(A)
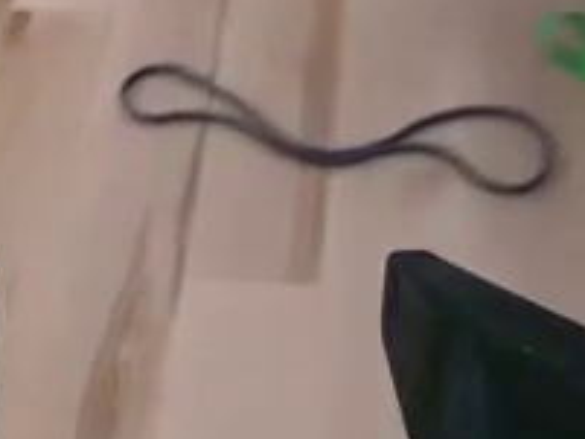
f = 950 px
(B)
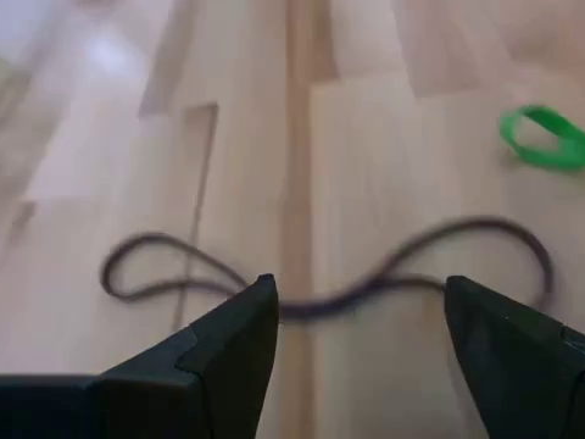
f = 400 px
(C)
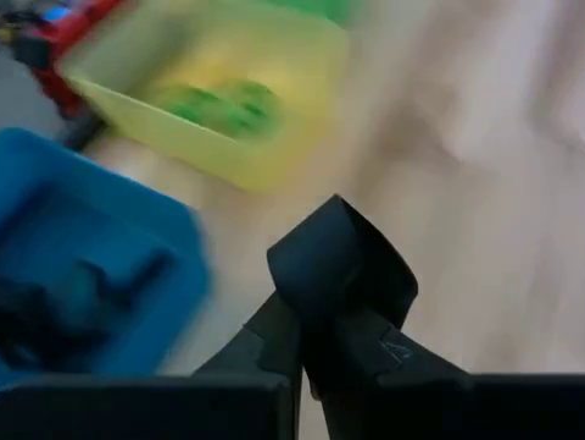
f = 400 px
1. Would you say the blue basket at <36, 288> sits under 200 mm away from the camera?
No.
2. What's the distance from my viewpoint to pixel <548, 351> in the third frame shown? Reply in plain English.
Close to 220 mm.
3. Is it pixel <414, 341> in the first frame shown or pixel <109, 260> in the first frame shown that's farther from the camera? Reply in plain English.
That's pixel <109, 260> in the first frame shown.
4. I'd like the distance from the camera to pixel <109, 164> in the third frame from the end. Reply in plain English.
327 mm.
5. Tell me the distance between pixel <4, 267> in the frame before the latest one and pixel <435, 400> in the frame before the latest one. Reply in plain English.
Roughly 166 mm.
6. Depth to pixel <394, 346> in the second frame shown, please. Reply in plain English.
Its depth is about 108 mm.
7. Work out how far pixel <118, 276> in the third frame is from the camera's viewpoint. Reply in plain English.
268 mm from the camera.
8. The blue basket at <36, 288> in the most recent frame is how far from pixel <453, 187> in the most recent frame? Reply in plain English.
Roughly 295 mm in a straight line.
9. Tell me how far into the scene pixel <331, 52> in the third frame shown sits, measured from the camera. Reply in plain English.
Estimated at 276 mm.
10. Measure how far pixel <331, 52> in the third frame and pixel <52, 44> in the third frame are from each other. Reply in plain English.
My estimate is 1365 mm.
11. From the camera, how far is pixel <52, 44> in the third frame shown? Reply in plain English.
It's roughly 1261 mm from the lens.
